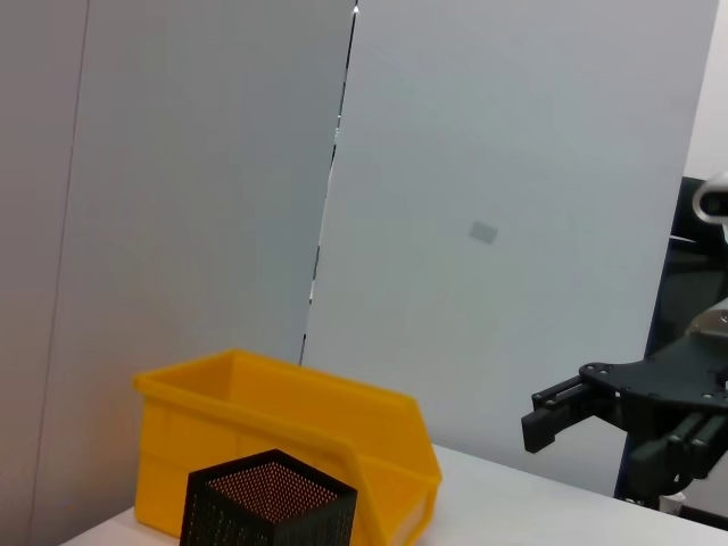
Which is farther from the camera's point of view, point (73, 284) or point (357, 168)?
point (357, 168)

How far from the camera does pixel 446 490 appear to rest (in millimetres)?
697

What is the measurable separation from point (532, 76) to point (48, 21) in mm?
520

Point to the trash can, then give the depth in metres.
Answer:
[283,438], 0.474 metres

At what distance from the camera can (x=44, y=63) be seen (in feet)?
1.50

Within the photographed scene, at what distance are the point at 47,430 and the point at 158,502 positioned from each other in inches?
3.87

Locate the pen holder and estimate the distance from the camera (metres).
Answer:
(267, 501), 0.448 metres

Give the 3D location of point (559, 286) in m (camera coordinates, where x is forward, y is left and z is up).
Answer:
(0.796, -0.232, -0.012)

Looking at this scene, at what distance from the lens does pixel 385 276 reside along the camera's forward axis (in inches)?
33.20

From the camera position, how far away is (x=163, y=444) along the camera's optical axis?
519 mm

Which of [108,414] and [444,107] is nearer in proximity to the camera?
[108,414]

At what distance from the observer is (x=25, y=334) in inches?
19.09

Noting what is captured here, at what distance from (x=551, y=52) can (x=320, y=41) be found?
0.842ft

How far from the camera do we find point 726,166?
217.7cm

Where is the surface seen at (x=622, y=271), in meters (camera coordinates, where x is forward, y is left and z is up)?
(0.779, -0.298, 0.005)

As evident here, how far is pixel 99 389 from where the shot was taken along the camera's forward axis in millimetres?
559

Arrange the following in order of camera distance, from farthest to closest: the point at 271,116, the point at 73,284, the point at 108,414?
the point at 271,116 → the point at 108,414 → the point at 73,284

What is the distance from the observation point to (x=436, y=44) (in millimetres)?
804

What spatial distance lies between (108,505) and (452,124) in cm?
53.6
